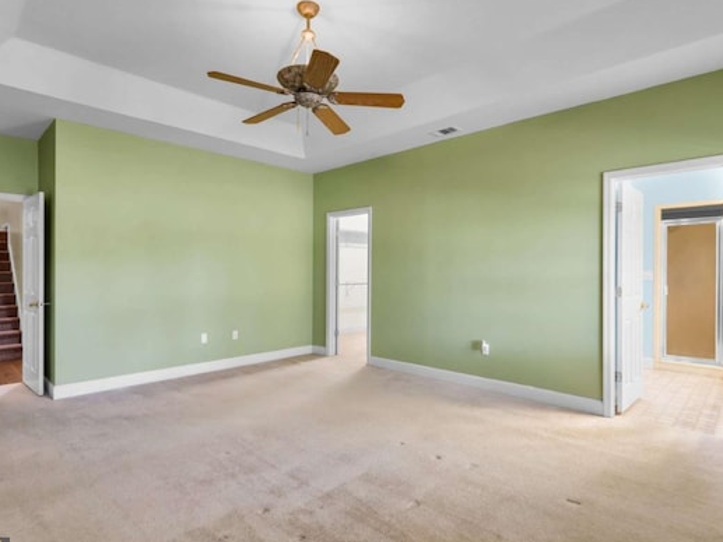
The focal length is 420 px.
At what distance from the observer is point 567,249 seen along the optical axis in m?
3.89

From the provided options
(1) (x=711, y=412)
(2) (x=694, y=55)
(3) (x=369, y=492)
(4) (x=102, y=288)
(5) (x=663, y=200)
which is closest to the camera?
(3) (x=369, y=492)

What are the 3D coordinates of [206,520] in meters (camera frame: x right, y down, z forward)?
(-0.79, 1.28, 2.17)

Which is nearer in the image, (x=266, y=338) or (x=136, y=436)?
(x=136, y=436)

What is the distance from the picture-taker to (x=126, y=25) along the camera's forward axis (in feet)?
10.6

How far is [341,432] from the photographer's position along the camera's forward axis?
3.32m

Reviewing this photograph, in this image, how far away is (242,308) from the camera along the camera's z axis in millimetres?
5622

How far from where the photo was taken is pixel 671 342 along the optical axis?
5.67 metres

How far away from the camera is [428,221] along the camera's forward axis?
5.02 m

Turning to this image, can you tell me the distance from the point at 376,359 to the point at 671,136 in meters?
3.91

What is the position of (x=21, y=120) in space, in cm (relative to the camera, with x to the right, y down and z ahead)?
(-333, -148, 416)

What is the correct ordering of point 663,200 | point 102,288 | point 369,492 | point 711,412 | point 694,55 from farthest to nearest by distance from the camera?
point 663,200
point 102,288
point 711,412
point 694,55
point 369,492

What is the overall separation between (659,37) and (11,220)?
9199 millimetres

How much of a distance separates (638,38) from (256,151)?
4.02m

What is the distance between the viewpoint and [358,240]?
31.0 feet

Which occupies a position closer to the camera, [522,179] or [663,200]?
[522,179]

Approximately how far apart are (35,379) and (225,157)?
126 inches

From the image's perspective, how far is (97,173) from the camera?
14.4 feet

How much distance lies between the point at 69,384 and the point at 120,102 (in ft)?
9.19

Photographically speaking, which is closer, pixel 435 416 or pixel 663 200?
pixel 435 416

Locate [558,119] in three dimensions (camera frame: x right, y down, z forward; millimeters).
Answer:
(1854, -1426, 3904)

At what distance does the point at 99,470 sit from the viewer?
2.70 m

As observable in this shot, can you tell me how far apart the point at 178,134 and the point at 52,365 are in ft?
8.78
